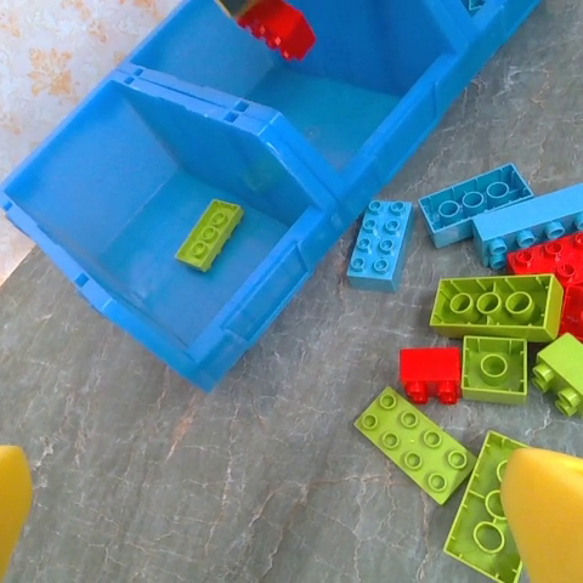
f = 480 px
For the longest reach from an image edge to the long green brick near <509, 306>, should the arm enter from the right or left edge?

left

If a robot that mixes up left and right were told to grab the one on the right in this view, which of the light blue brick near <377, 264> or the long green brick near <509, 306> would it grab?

the light blue brick

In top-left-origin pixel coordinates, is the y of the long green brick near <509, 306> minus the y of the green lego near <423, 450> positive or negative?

negative

